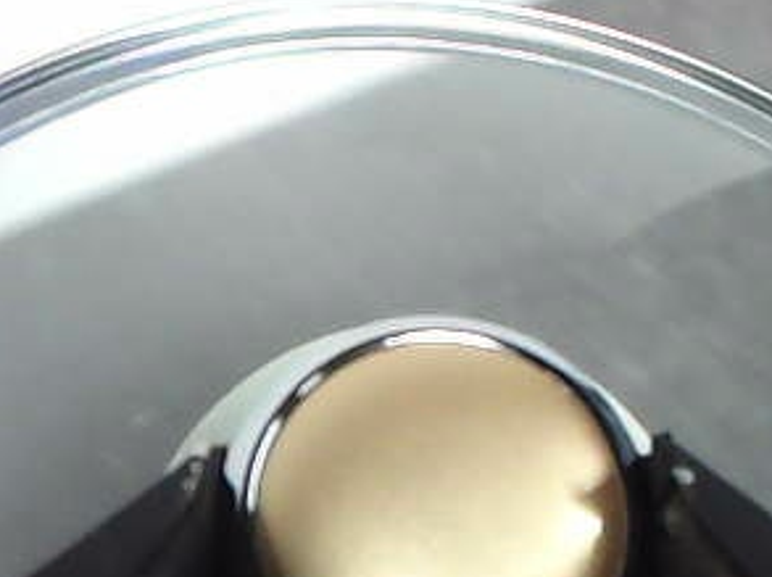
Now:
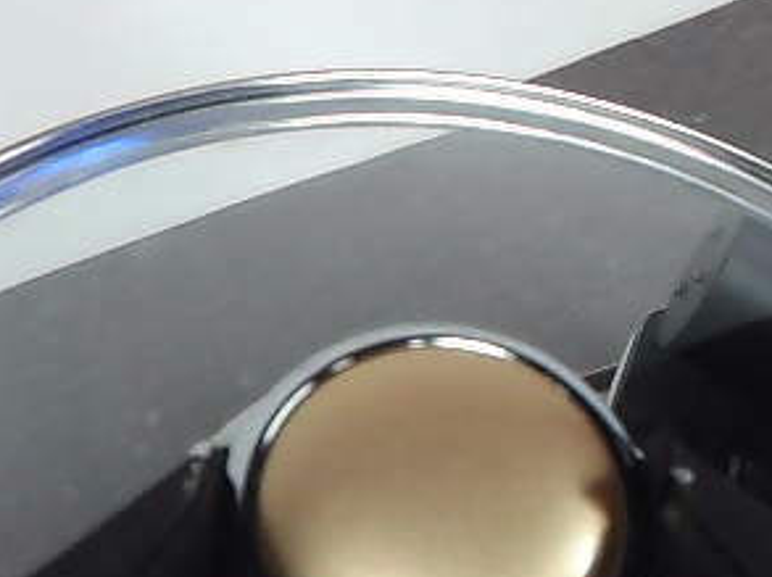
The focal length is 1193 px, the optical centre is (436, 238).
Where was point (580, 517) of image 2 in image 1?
moved
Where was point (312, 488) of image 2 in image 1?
moved
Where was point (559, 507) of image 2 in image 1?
moved
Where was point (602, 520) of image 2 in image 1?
moved
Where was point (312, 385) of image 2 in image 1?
moved
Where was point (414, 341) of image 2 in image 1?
moved
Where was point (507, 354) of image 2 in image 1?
moved
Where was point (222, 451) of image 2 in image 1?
on the gripper
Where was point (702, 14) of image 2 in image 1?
hidden
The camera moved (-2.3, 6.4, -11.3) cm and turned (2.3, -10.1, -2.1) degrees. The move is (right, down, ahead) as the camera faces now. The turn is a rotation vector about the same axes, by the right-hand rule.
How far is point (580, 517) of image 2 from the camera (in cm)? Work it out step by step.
Match in image 1: it moved, so can't triangulate
Estimated depth ≈ 11.4 cm
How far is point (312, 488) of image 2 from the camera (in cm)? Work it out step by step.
Match in image 1: it moved, so can't triangulate
Estimated depth ≈ 11.5 cm
